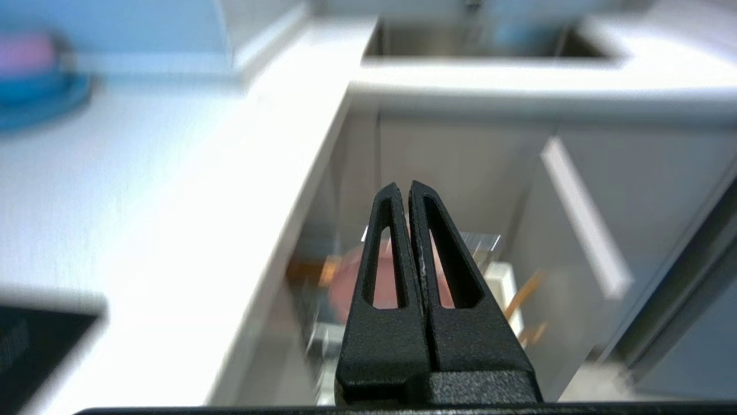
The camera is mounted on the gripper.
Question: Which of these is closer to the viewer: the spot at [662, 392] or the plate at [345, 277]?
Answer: plate at [345, 277]

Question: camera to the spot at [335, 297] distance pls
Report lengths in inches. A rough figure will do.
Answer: 25

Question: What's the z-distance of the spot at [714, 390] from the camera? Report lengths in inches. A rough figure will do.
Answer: 38

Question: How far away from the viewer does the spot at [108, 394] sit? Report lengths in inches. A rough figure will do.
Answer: 9

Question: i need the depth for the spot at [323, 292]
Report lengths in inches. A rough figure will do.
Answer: 26

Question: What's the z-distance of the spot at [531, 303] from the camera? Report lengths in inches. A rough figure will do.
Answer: 23

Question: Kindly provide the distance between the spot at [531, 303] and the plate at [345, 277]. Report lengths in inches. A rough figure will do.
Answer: 12

